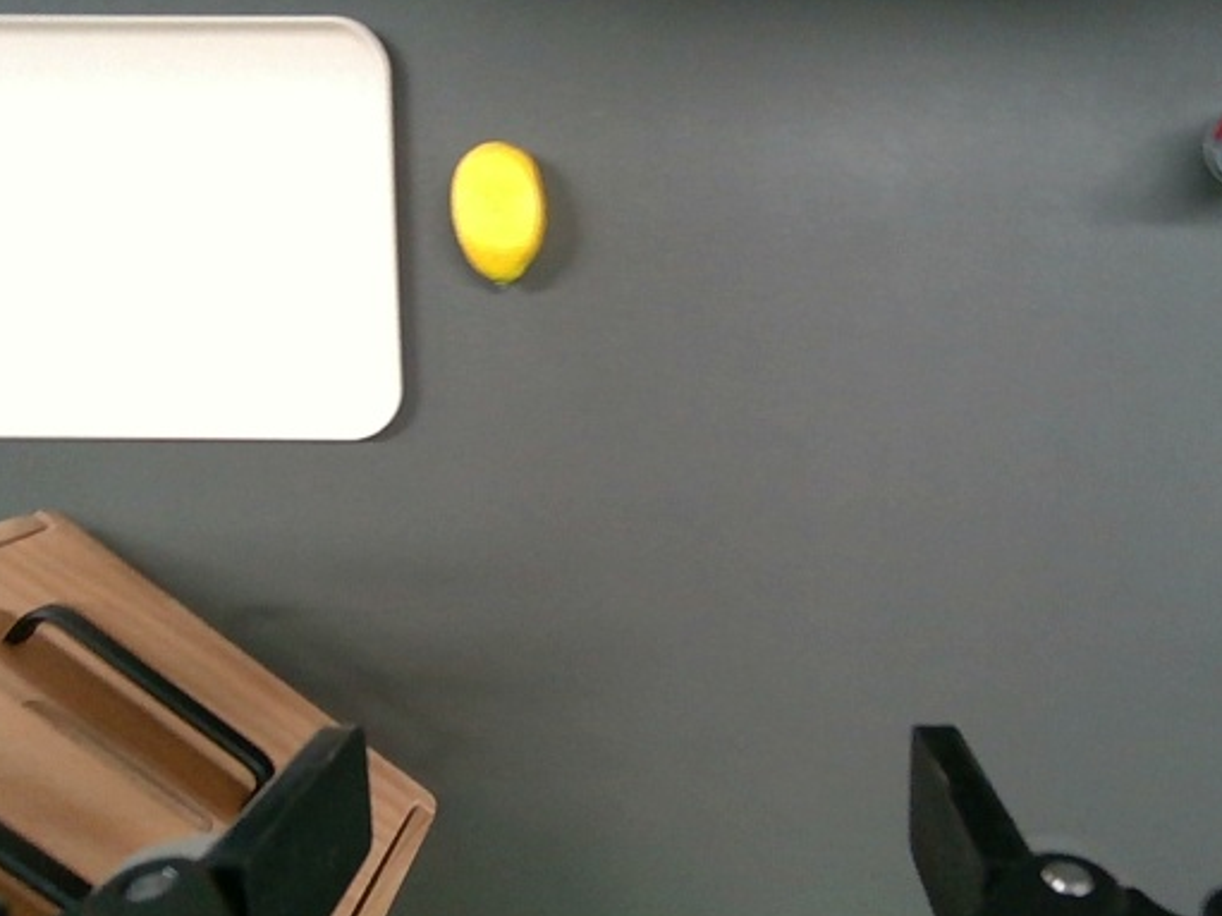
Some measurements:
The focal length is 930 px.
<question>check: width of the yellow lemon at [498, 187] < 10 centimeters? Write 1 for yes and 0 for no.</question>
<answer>1</answer>
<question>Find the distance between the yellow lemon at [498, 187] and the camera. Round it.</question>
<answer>about 0.56 meters</answer>
